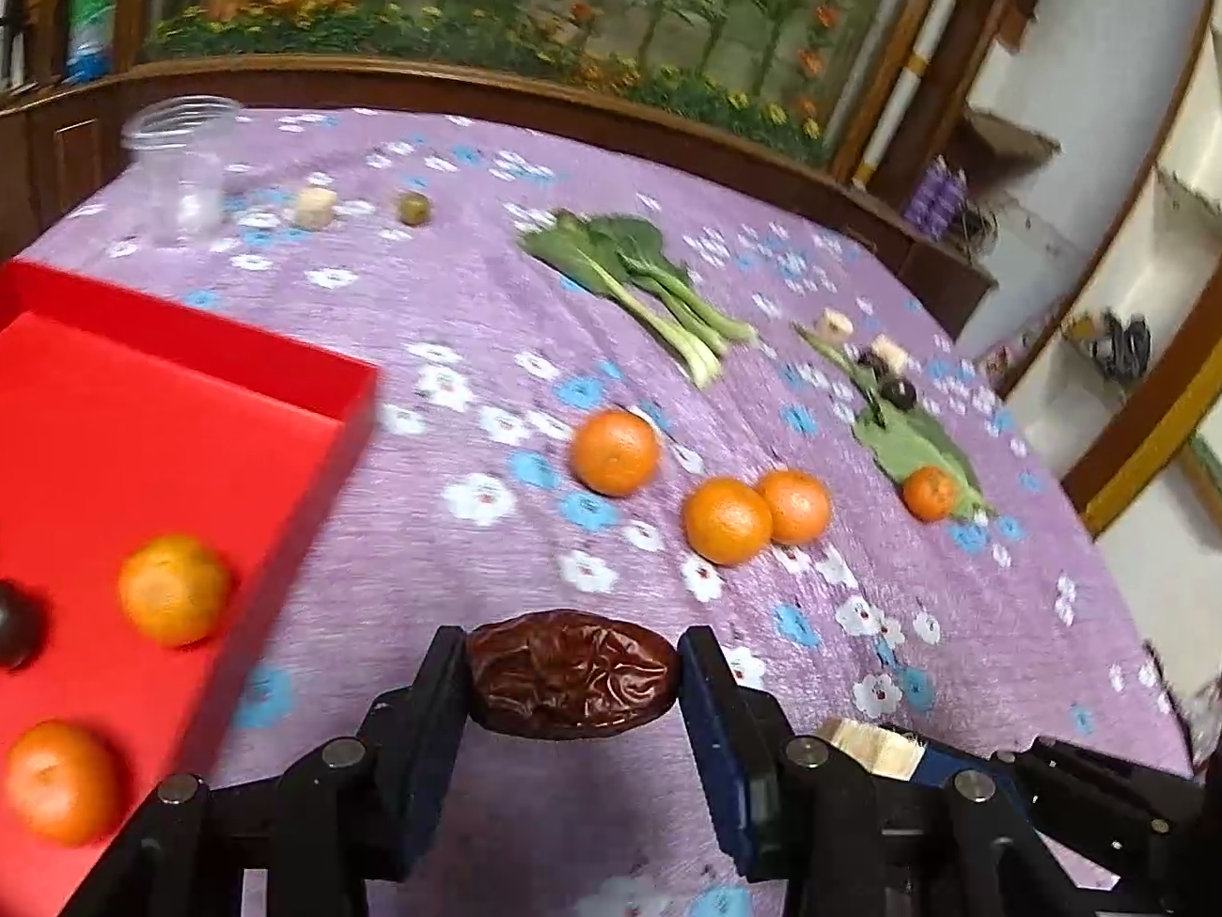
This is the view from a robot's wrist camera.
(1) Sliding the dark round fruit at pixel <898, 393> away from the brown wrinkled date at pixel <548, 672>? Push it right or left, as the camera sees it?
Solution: right
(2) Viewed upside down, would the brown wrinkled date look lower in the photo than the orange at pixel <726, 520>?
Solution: no
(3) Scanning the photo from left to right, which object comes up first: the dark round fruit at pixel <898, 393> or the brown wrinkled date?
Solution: the brown wrinkled date
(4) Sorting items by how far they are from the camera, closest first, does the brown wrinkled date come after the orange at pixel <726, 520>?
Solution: no
